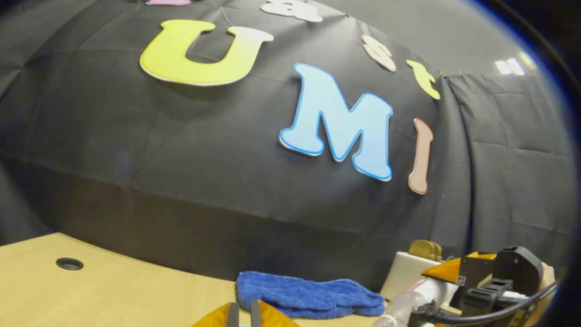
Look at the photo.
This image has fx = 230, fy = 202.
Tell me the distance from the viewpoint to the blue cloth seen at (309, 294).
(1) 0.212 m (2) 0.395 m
2
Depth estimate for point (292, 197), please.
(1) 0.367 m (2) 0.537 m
2
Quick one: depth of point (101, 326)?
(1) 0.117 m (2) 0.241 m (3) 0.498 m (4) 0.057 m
1
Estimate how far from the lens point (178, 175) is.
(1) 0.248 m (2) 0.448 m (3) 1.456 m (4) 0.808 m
2
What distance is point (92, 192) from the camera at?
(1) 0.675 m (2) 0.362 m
2
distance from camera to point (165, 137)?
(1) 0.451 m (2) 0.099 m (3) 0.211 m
1
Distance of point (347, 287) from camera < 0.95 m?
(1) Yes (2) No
1
